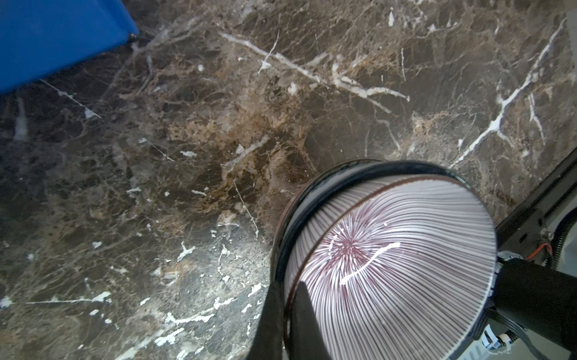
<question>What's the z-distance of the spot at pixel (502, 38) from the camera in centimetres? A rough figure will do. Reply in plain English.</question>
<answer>Around 22 centimeters.</answer>
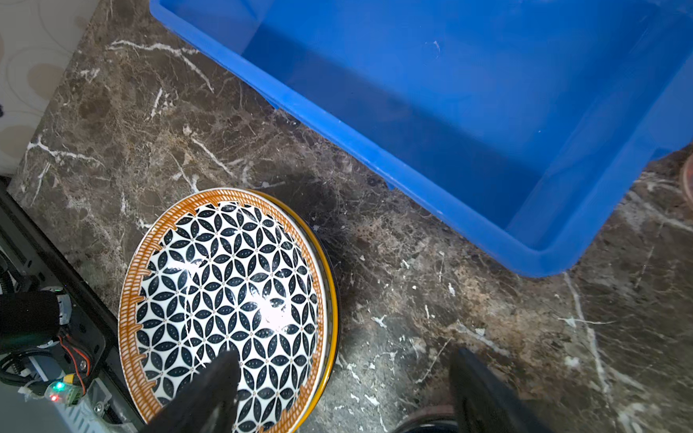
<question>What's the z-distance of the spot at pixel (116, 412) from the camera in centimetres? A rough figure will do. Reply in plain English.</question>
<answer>Around 31 centimeters.</answer>
